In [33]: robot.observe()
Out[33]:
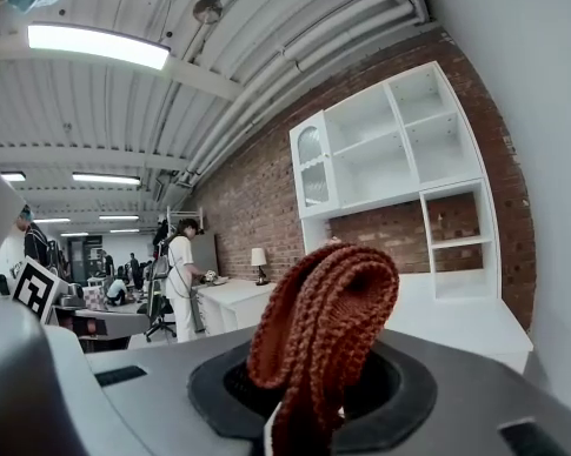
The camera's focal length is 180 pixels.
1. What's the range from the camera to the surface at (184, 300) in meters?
About 1.68 m from the camera.
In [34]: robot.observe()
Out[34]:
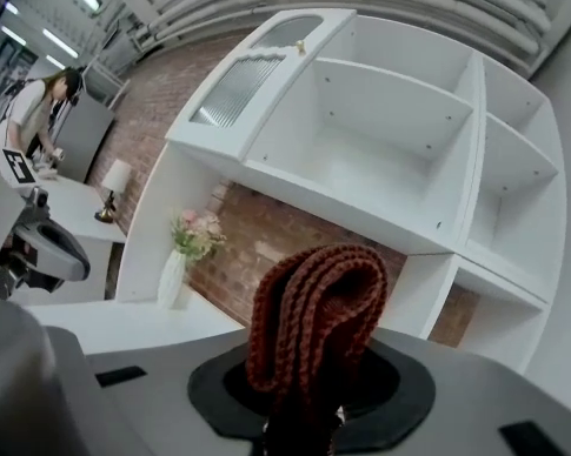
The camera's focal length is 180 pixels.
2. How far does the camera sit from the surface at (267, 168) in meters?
Maybe 0.32 m.
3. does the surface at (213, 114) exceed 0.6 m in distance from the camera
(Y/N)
N
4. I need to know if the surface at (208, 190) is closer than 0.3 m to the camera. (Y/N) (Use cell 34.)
N
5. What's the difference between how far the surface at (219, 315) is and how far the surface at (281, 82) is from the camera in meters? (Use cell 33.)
The surface at (219, 315) is 0.32 m farther back.
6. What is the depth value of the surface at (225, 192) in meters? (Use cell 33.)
It's 2.70 m away.
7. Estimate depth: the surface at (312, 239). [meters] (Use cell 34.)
It's roughly 0.59 m from the lens.
